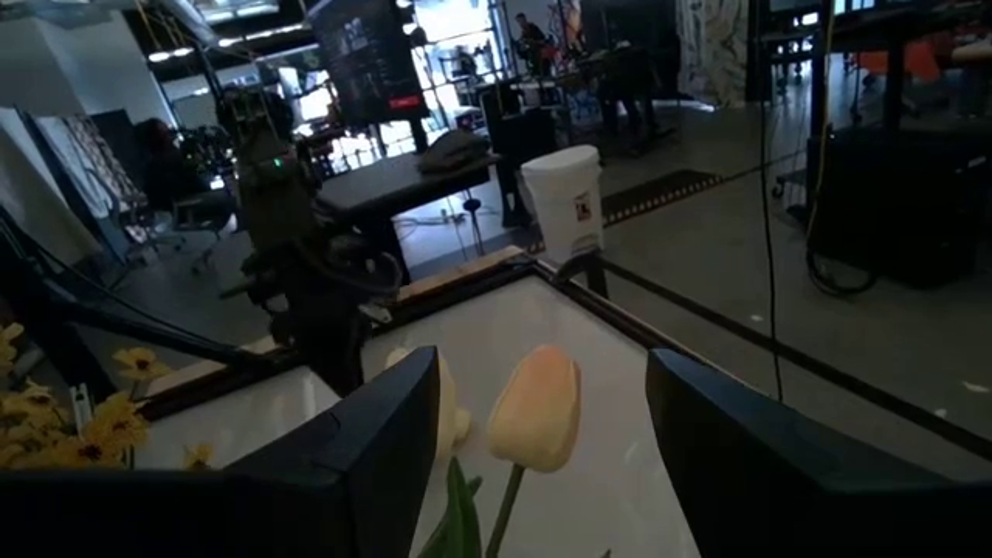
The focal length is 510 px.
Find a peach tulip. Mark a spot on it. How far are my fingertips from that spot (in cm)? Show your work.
Where the fingertips would meet: pixel (548, 366), depth ~ 10.9 cm
Peach tulip: pixel (538, 405), depth ~ 18.5 cm
Ahead = object depth - fingertip depth = 18.5 - 10.9 = 7.6 cm
Right of the fingertips ~ 0.4 cm
Down from the fingertips ~ 2.7 cm
Straight-line distance = sqrt(ahead**2 + right**2 + down**2) = sqrt(7.6**2 + 0.4**2 + 2.7**2) = 8.1 cm
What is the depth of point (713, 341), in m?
2.096
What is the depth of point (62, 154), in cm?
434.0
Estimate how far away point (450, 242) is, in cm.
359.8
